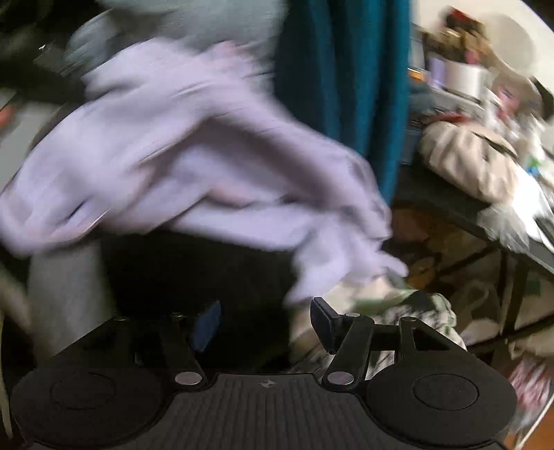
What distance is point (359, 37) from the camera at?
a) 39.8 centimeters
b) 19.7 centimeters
b
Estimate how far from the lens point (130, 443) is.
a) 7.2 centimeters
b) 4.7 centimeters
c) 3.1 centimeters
c
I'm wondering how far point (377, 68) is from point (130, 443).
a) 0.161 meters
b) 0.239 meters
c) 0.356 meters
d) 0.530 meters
c
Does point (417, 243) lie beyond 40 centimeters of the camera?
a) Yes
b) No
a
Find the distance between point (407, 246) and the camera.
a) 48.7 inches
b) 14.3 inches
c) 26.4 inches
c
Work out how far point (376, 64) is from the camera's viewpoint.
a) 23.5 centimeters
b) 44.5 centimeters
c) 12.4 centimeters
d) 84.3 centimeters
a
